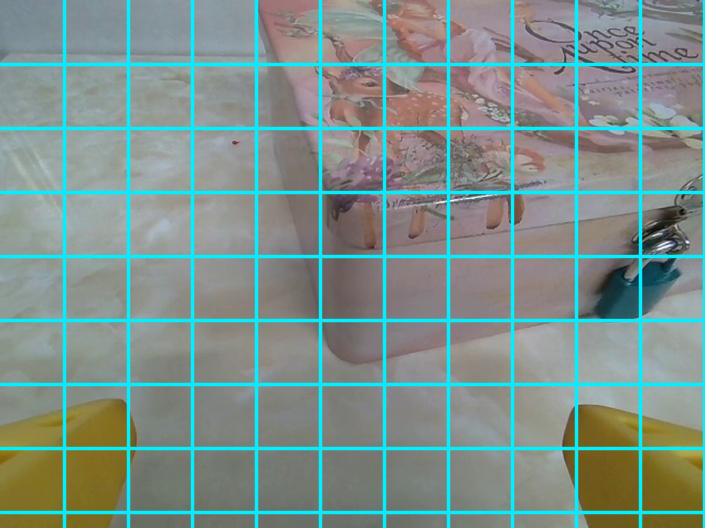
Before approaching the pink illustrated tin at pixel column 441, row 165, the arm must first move 3 centimetres to the right and 4 centimetres up.
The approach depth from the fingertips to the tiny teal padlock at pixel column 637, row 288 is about 8 centimetres.
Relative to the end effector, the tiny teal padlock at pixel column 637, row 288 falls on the right.
